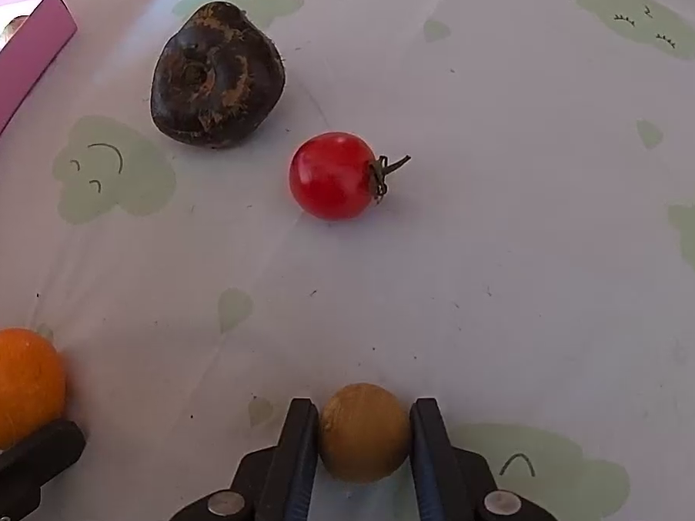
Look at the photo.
**Question:** If the image is given a quarter turn clockwise, would the large dark lumpy fruit located at (x=220, y=78) end up above or below the small tan round fruit located at (x=365, y=429)?
**Answer:** Above

**Question:** In the camera image, is it false that the small red tomato located at (x=335, y=175) isn't on the large dark lumpy fruit located at (x=220, y=78)'s right?
**Answer:** Yes

